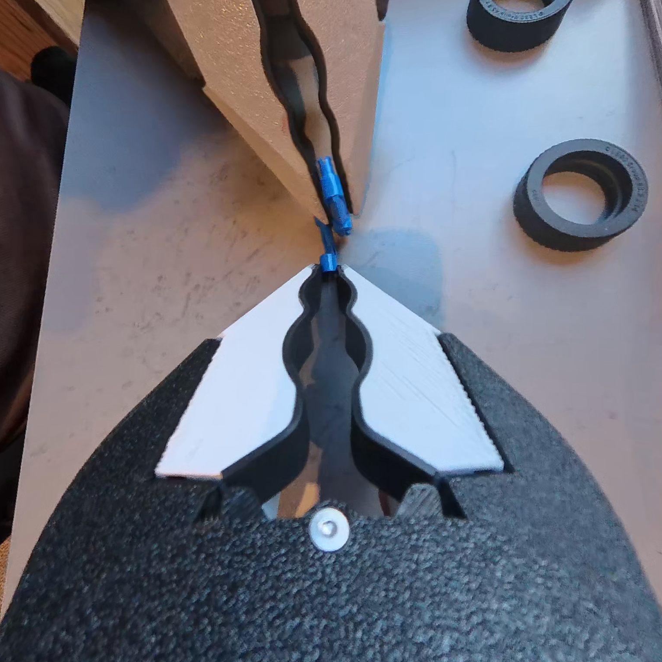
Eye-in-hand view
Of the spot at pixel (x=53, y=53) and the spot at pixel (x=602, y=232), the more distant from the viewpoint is the spot at pixel (x=53, y=53).
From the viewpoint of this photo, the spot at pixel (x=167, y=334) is 6.4 inches away.
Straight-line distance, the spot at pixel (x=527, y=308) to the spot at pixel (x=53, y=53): 16.8 inches.
